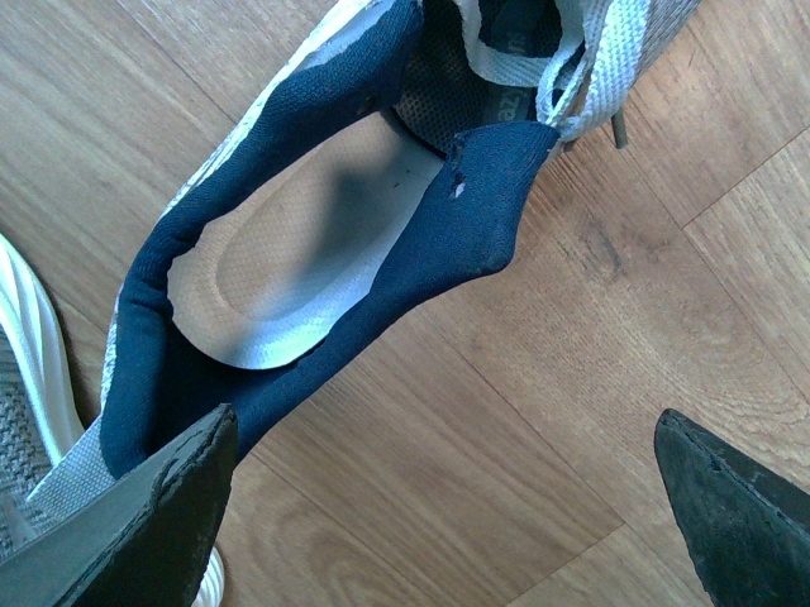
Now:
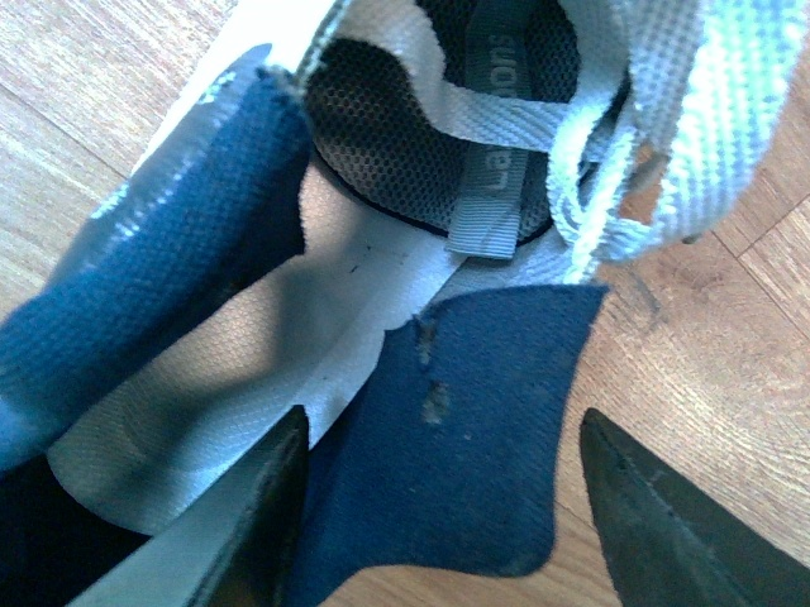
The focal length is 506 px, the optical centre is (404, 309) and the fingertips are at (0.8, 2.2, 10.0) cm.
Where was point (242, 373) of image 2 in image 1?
[300, 252]
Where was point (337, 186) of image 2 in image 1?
[392, 124]
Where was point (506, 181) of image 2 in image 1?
[514, 117]
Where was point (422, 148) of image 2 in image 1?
[458, 97]
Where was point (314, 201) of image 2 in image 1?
[373, 133]
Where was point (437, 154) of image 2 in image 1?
[468, 103]
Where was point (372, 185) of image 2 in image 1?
[418, 121]
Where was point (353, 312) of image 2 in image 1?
[391, 217]
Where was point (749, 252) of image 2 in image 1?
[691, 225]
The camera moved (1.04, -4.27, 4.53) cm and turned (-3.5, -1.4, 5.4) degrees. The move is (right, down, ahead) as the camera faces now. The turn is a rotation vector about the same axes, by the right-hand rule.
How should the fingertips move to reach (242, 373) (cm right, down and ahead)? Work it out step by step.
Match in image 1: (300, 252)
Lens distortion: small
Corrected for the turn = (300, 252) rotated by (3.5, 1.4, -5.4) degrees = (306, 230)
Disparity in y = 230 − 373 = -143 px
Pixels from centre = 230 − 309 = -79 px
Depth = (focal length × move down − pixels from centre × move ahead) / disparity = (506 × (-4.27) − (-79) × 4.53) / (-143) = (-2160.62 − (-357.87)) / (-143) = -1802.75 / (-143) = 12.6 cm
Right of the camera = (x − centre x) × depth / focal length = (242 − 404) × 12.6 / 506 = -4.0 cm
Down from the camera = (y − centre y) × depth / focal length = (373 − 309) × 12.6 / 506 = 1.6 cm
From the fingertips = (right, down, depth) − fingertips = (-4.0, 1.6, 12.6) − (0.8, 2.2, 10.0) = (-4.8, -0.6, 2.6) cm
Is that point where the fingertips would close? no
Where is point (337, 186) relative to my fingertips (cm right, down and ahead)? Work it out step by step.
Match in image 1: (392, 124)
Lens distortion: small
Corrected for the turn = (392, 124) rotated by (3.5, 1.4, -5.4) degrees = (385, 90)
Disparity in y = 90 − 186 = -96 px
Pixels from centre = 90 − 309 = -219 px
Depth = (focal length × move down − pixels from centre × move ahead) / disparity = (506 × (-4.27) − (-219) × 4.53) / (-96) = (-2160.62 − (-992.07)) / (-96) = -1168.55 / (-96) = 12.2 cm
Right of the camera = (x − centre x) × depth / focal length = (337 − 404) × 12.2 / 506 = -1.6 cm
Down from the camera = (y − centre y) × depth / focal length = (186 − 309) × 12.2 / 506 = -3.0 cm
From the fingertips = (right, down, depth) − fingertips = (-1.6, -3.0, 12.2) − (0.8, 2.2, 10.0) = (-2.4, -5.2, 2.2) cm
Is that point where the fingertips would close? no
